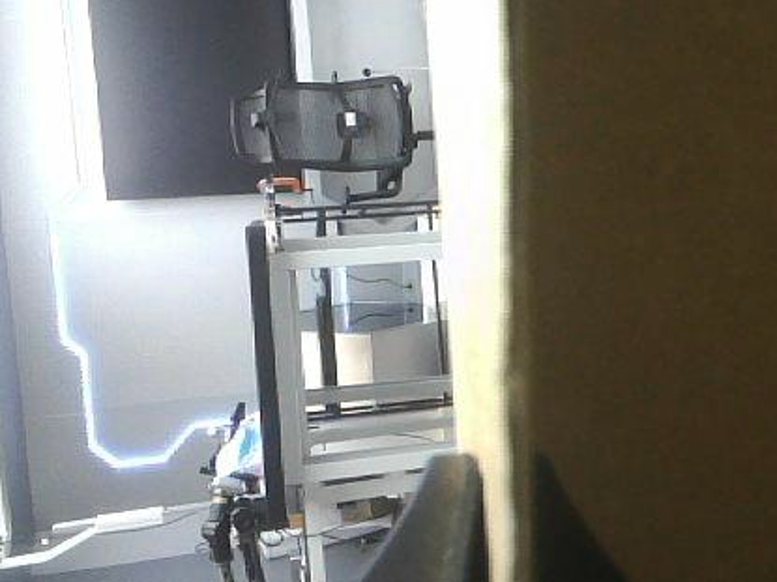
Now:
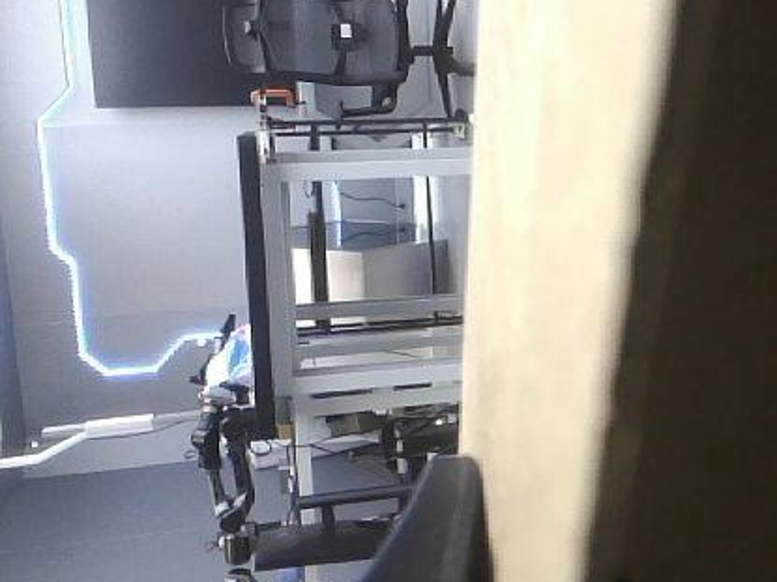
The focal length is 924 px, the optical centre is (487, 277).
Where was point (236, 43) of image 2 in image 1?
[244, 135]
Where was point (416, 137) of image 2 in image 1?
[421, 219]
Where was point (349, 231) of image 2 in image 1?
[357, 313]
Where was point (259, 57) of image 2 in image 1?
[266, 147]
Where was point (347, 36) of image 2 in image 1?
[352, 124]
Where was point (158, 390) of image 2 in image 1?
[168, 481]
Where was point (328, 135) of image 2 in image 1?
[335, 220]
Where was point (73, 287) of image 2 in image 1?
[84, 378]
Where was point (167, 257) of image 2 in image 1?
[177, 346]
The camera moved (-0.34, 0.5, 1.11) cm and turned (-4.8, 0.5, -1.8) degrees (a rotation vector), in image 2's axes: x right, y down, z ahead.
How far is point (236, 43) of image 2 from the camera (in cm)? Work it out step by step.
Same point in image 1: (244, 135)
Lens distortion: small
Without the rotation = (244, 135) rotated by (4.8, -0.5, 1.8) degrees = (237, 46)
Disparity in y = 46 − 43 = 3 px, too small to triangulate
Estimated depth ≈ 355.0 cm
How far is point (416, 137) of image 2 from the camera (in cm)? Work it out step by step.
Same point in image 1: (421, 219)
Lens distortion: small
Without the rotation = (421, 219) rotated by (4.8, -0.5, 1.8) degrees = (415, 138)
Disparity in x = 415 − 416 = -1 px, too small to triangulate
Estimated depth ≈ 367.3 cm
